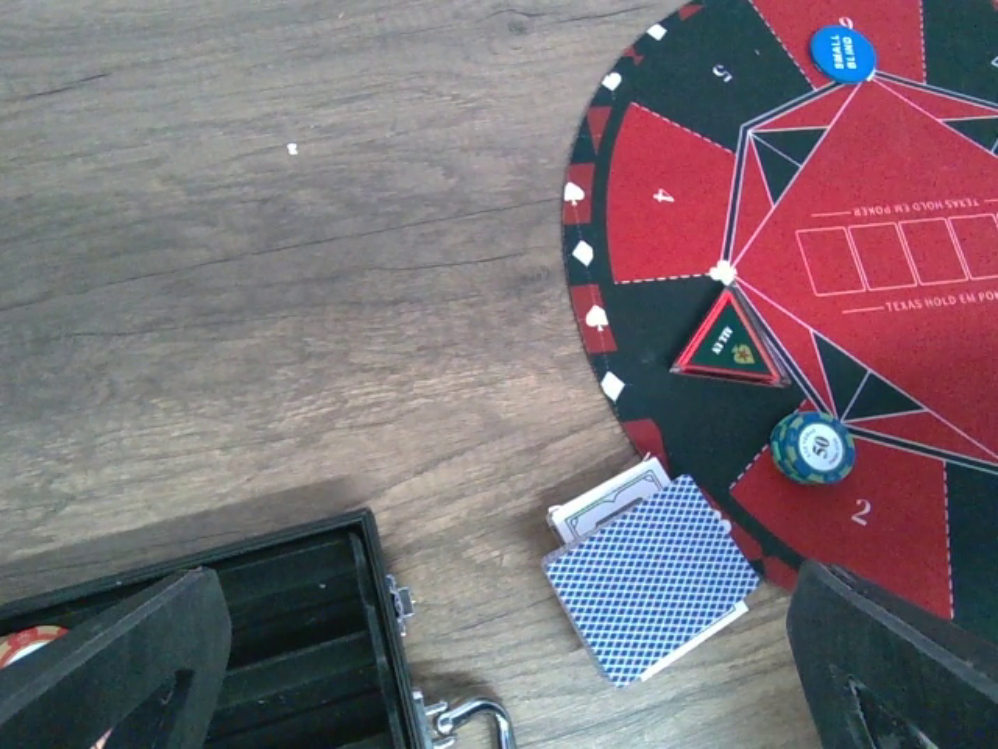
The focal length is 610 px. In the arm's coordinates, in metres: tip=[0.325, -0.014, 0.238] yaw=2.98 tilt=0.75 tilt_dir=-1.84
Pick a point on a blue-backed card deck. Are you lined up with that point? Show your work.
Blue-backed card deck: pixel (660, 576)
Spot straight below the gripper: (467, 585)
Offset right in the picture: about 0.089 m
Offset up in the picture: about 0.003 m
Picture right, in the arm's axes = (cos(yaw), sin(yaw)) = (cos(2.98), sin(2.98)) = (-0.987, 0.161)
Picture up, in the arm's axes = (-sin(yaw), cos(yaw)) = (-0.161, -0.987)
Move = offset right * picture right + offset up * picture up = 0.089 * (-0.987, 0.161) + 0.003 * (-0.161, -0.987) = (-0.088, 0.011) m
Goal = tip + move = (0.325, -0.014) + (-0.088, 0.011) = (0.237, -0.003) m
Length of the move = sqrt((-0.088)^2 + 0.011^2) = 0.089 m
Lined up (within 0.02 m)? 0.089 >= 0.02, so no
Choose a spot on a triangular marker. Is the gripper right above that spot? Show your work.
Triangular marker: pixel (725, 350)
Spot straight below the gripper: (467, 585)
Offset right in the picture: about 0.149 m
Offset up in the picture: about 0.129 m
Picture right, in the arm's axes = (cos(yaw), sin(yaw)) = (cos(2.98), sin(2.98)) = (-0.987, 0.161)
Picture up, in the arm's axes = (-sin(yaw), cos(yaw)) = (-0.161, -0.987)
Move = offset right * picture right + offset up * picture up = 0.149 * (-0.987, 0.161) + 0.129 * (-0.161, -0.987) = (-0.168, -0.103) m
Goal = tip + move = (0.325, -0.014) + (-0.168, -0.103) = (0.157, -0.117) m
Length of the move = sqrt((-0.168)^2 + (-0.103)^2) = 0.197 m
Lined up (within 0.02 m)? 0.197 >= 0.02, so no
